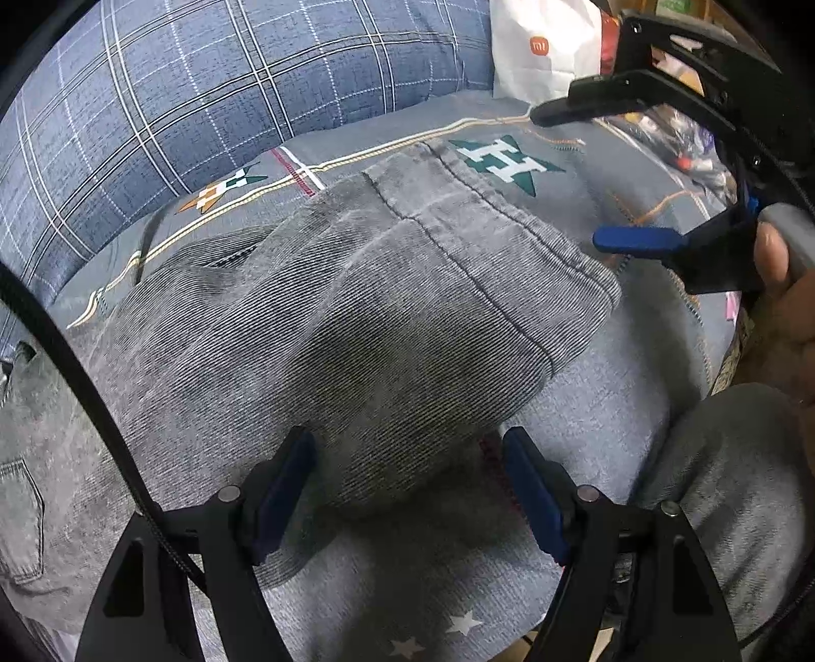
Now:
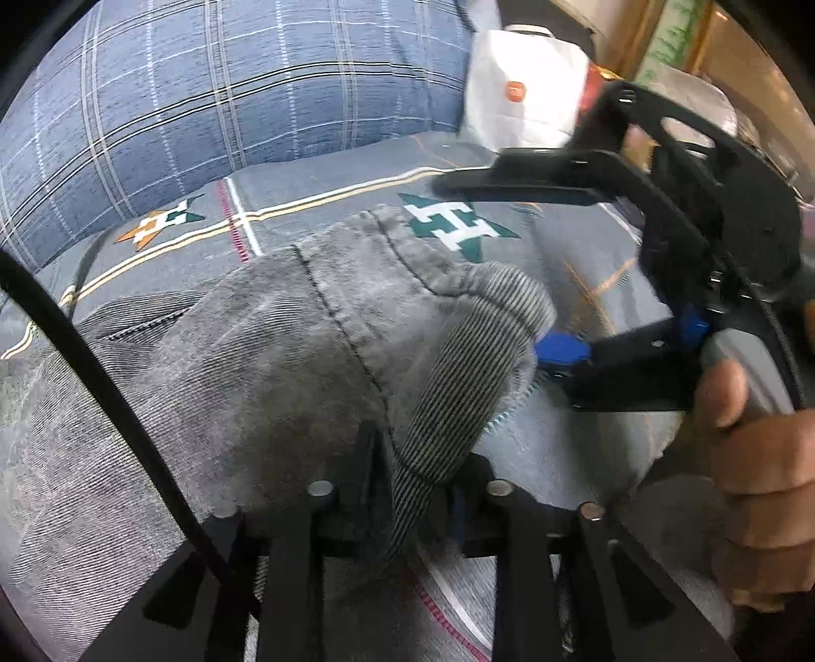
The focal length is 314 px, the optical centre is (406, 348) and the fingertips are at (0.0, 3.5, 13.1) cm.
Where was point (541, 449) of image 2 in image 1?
[610, 351]
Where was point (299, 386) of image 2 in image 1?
[385, 275]
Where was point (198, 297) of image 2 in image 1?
[278, 224]
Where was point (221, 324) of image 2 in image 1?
[304, 238]
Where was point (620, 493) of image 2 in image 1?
[692, 390]
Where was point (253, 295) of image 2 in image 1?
[330, 213]
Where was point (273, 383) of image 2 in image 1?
[359, 278]
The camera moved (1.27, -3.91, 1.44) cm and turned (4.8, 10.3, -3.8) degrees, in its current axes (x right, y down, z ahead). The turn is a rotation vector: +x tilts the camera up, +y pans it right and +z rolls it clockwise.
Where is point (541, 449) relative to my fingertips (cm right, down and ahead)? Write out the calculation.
Match in image 1: (610, 351)
Lens distortion: too large to triangulate
Depth ≈ 16.6 cm
Right of the camera ≈ 7.9 cm
Down from the camera ≈ 6.0 cm
From the fingertips = (right, down, depth) - fingertips = (7.9, 6.0, 16.6) - (0.0, 3.5, 13.1) = (7.9, 2.5, 3.5) cm
Between the fingers? no
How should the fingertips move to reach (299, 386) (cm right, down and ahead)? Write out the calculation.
Match in image 1: (385, 275)
Lens distortion: small
Without the rotation = (385, 275) rotated by (-4.8, -10.3, 3.8) degrees = (332, 298)
Shift in y = 298 - 386 = -88 px
Pixels from centre = 298 - 348 = -50 px
Depth = (focal length × move down - pixels from centre × move ahead) / shift = (314 × (-3.91) - (-50) × 1.44) / (-88) = (-1227.74 - (-72)) / (-88) = -1155.74 / (-88) = 13.1 cm
Right of the camera ≈ -4.7 cm
Down from the camera ≈ 1.7 cm
From the fingertips = (right, down, depth) - fingertips = (-4.7, 1.7, 13.1) - (0.0, 3.5, 13.1) = (-4.7, -1.8, 0.0) cm
Between the fingers? maybe
